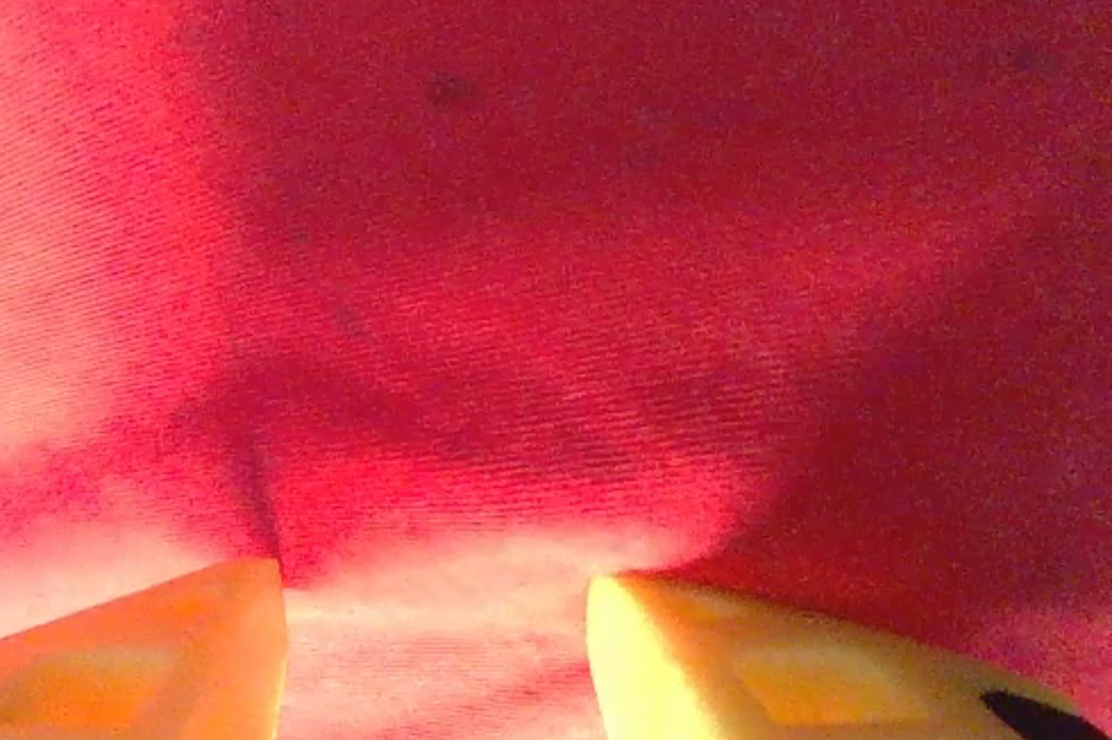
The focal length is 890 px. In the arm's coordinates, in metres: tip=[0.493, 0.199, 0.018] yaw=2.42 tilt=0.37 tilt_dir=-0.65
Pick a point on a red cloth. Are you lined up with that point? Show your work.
Red cloth: at (464, 164)
Where the gripper would land: (443, 600)
Gap right in the image ≈ 0.001 m
Gap up in the image ≈ 0.047 m
Image right, in the arm's axes = (cos(yaw), sin(yaw)) = (cos(2.42), sin(2.42)) = (-0.751, 0.661)
Image up, in the arm's axes = (-sin(yaw), cos(yaw)) = (-0.661, -0.751)
Move = gap right × image right + gap up × image up = 0.001 × (-0.751, 0.661) + 0.047 × (-0.661, -0.751) = (-0.032, -0.035) m
Target = tip + move = (0.493, 0.199) + (-0.032, -0.035) = (0.461, 0.164) m
Length of the move = √((-0.032)² + (-0.035)²) = 0.047 m
Lined up (within 0.02 m)? 0.047 ≥ 0.02, so no
